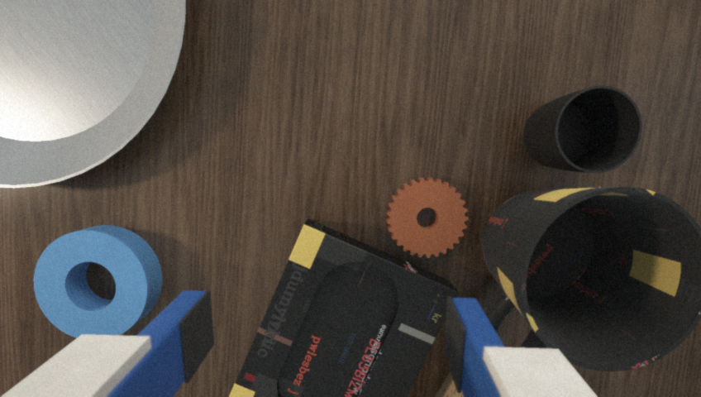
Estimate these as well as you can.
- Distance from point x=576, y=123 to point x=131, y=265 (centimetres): 29.4
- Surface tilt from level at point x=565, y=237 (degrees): 0
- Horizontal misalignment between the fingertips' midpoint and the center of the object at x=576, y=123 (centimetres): 15.9
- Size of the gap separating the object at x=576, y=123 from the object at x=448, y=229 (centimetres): 5.1
